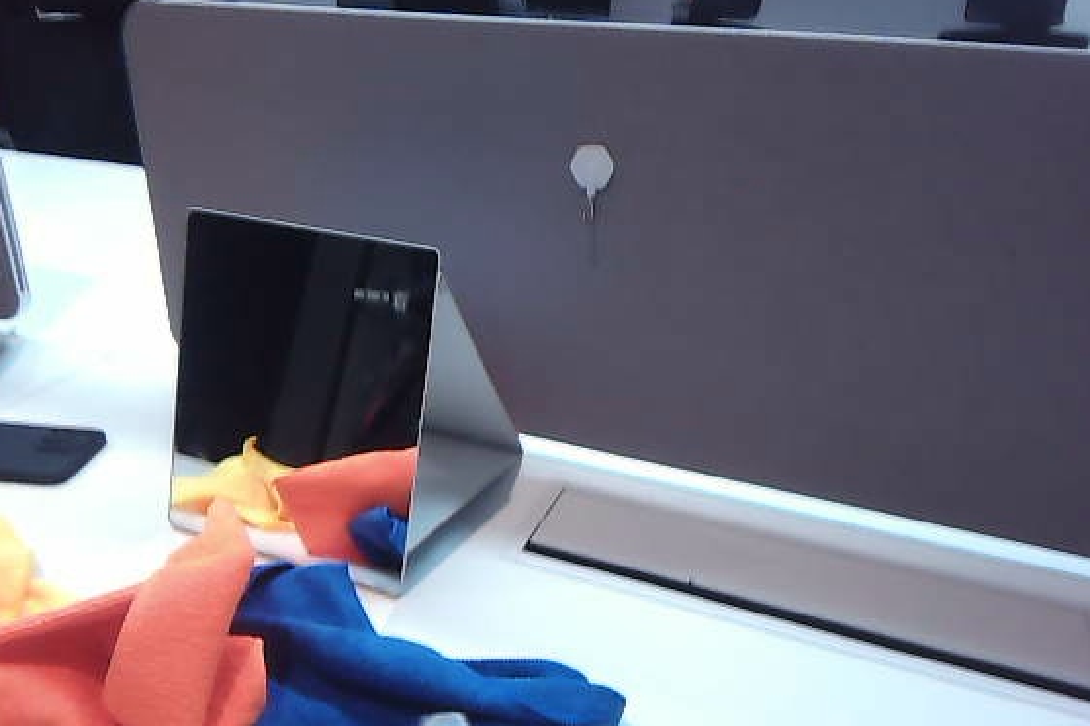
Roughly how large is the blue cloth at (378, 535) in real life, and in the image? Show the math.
True span ≈ 4.4 cm
Endpoints: (378, 507), (378, 566)
Span in the image = 566 − 507 = 59 px
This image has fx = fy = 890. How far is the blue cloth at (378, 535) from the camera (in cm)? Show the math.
Distance from the camera = focal length × true span ÷ span in the image = 890 × 4.4 ÷ 59 = 66.4 cm
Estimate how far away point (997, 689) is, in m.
0.54
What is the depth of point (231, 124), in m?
0.74
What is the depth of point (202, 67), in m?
0.72
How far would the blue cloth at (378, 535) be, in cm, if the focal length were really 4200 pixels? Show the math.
Distance from the camera = focal length × true span ÷ span in the image = 4200 × 4.4 ÷ 59 = 313.2 cm
